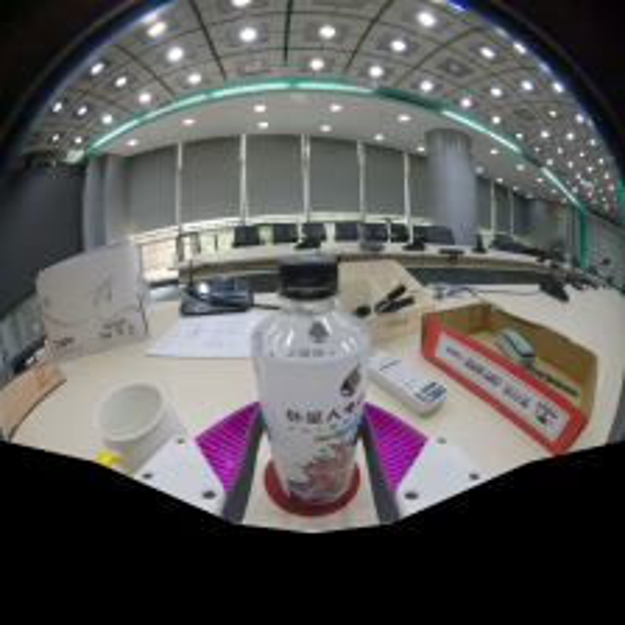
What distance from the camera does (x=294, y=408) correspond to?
11.0cm

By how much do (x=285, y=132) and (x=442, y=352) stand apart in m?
5.442

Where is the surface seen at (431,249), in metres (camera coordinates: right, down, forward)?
(1.051, -0.552, 1.965)

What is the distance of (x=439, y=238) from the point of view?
10.288 ft

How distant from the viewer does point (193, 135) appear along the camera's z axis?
3402 mm

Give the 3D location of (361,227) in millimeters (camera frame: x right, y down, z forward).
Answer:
(1044, -1852, 5110)

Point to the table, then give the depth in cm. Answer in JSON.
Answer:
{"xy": [224, 364], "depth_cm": 38.1}

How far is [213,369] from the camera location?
36.4 cm

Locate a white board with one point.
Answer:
(85, 294)

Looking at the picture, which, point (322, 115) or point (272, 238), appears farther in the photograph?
point (272, 238)

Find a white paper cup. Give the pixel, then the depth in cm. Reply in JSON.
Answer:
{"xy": [132, 425], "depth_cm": 17.4}

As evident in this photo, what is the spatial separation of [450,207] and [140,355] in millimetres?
4806

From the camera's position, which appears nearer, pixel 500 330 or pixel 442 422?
pixel 442 422

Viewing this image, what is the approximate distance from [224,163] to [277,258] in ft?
12.990

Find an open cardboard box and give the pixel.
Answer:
(511, 355)

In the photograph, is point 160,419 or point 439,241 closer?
point 160,419

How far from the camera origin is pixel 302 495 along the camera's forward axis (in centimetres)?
13.9

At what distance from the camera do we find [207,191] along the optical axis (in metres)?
4.271

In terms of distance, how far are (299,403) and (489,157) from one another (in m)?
6.750

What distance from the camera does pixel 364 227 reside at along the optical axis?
5108 mm

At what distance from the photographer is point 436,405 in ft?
0.834
